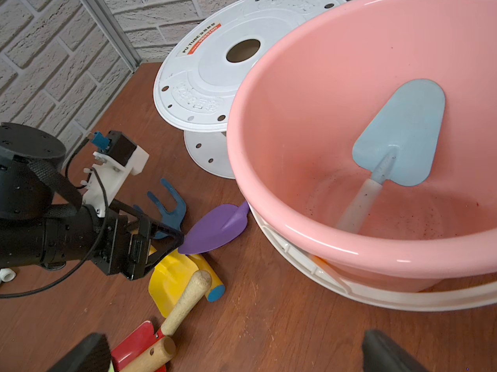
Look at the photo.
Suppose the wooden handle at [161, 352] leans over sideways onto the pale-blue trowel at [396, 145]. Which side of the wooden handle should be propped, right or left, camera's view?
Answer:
Right
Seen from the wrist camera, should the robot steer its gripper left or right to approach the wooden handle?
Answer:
Left
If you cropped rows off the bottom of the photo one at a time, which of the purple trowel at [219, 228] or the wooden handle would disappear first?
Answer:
The wooden handle
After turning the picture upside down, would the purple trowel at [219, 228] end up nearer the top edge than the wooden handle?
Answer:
No
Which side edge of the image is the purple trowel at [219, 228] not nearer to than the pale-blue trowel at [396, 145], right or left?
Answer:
Right
